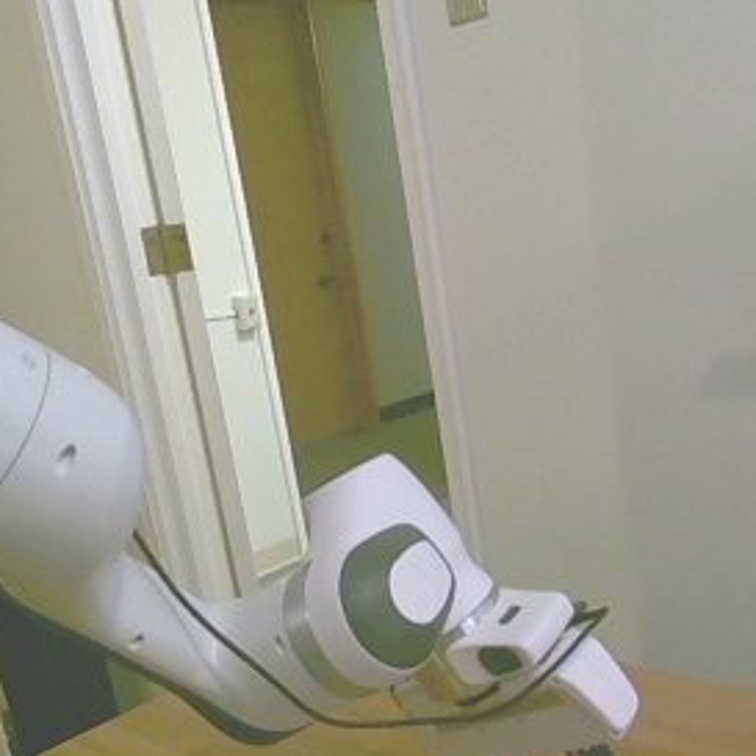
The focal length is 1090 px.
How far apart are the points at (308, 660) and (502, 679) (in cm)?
14.9
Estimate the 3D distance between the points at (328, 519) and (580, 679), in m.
0.200
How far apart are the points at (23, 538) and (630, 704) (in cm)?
41.1
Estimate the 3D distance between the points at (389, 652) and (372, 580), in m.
0.045
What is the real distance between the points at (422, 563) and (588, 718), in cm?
16.3
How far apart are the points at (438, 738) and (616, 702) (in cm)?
17.3
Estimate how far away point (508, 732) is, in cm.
80.1
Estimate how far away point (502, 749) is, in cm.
81.4
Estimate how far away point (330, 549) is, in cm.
69.0
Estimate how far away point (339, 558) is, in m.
0.676
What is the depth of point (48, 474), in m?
0.505
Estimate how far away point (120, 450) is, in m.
0.535
